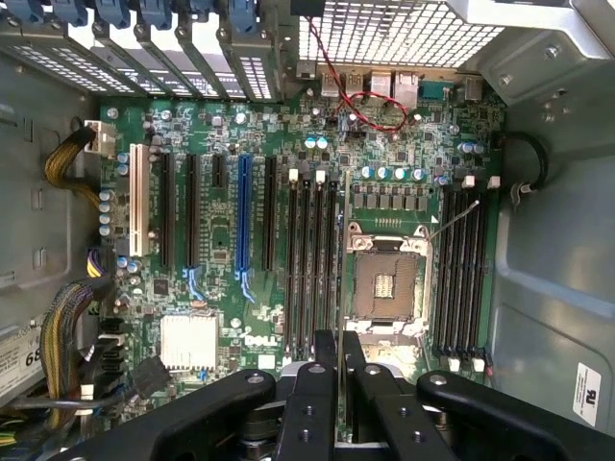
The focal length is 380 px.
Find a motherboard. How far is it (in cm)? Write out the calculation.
Location: (261, 226)
Endpoints: (108, 258), (493, 238)
Span in pixels = sqrt((493 - 108)**2 + (258 - 238)**2) = 386 px
Real span ~ 31.3 cm
Distance = focal length * real span / span in pixels = 380 * 31.3 / 386 = 30.8 cm
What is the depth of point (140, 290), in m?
0.308
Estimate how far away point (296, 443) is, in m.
0.073
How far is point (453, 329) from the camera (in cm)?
31.5
